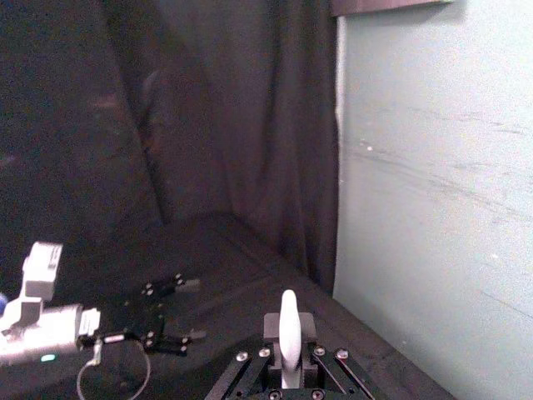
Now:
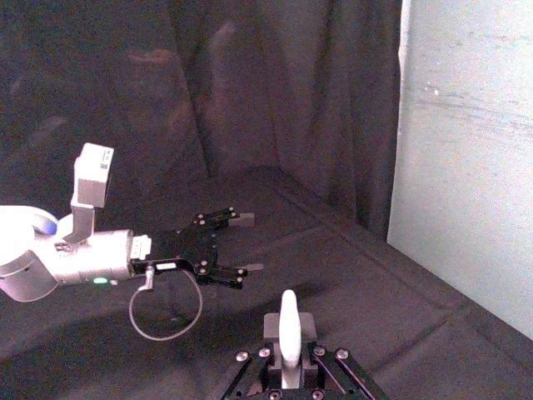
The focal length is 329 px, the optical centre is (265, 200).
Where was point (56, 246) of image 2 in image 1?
[3, 332]
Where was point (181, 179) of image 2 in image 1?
[134, 227]
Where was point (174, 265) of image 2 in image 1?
[122, 337]
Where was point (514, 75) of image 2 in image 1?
[430, 141]
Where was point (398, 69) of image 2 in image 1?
[336, 125]
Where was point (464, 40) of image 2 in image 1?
[390, 107]
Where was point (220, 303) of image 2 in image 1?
[169, 363]
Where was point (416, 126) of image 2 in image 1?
[356, 175]
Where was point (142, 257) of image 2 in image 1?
[91, 333]
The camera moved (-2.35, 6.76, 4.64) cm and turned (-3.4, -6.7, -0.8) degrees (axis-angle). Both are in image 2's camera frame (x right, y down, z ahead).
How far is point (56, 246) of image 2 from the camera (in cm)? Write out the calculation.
Same point in image 1: (3, 332)
Lens distortion: small
Without the rotation = (3, 332) rotated by (3.4, 6.7, 0.8) degrees = (64, 297)
Parallax in y = 297 - 246 = 51 px
Pixels from centre = 297 - 200 = 97 px
Depth = (focal length × move down - pixels from centre × move ahead) / parallax = (329 × 6.76 - 97 × 4.64) / 51 = (2224.04 - 450.08) / 51 = 1773.96 / 51 = 34.8 cm
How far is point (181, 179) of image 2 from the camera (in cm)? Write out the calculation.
Same point in image 1: (134, 227)
Lens distortion: small
Without the rotation = (134, 227) rotated by (3.4, 6.7, 0.8) degrees = (177, 205)
Parallax in y = 205 - 179 = 26 px
Pixels from centre = 205 - 200 = 5 px
Depth = (focal length × move down - pixels from centre × move ahead) / parallax = (329 × 6.76 - 5 × 4.64) / 26 = (2224.04 - 23.2) / 26 = 2200.84 / 26 = 84.6 cm
